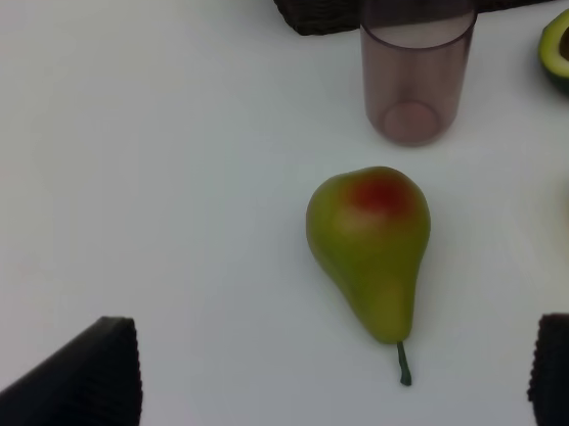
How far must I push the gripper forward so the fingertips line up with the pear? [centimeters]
19.2 centimetres

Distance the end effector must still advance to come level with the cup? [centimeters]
25.1 centimetres

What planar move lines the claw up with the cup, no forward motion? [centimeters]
5.3 centimetres to the right / 0.4 centimetres up

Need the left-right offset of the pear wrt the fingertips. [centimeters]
2.4 centimetres to the right

